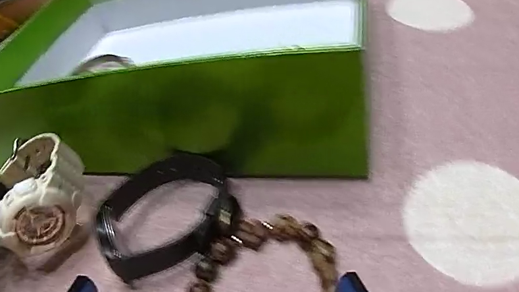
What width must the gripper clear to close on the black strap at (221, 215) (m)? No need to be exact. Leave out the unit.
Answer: 0.06
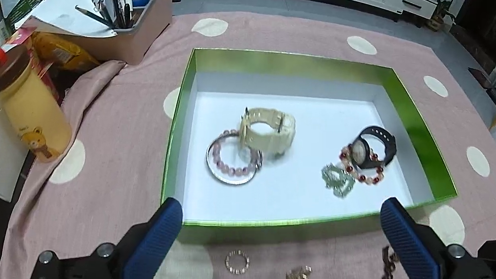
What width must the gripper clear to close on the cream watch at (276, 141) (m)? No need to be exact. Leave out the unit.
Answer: 0.06
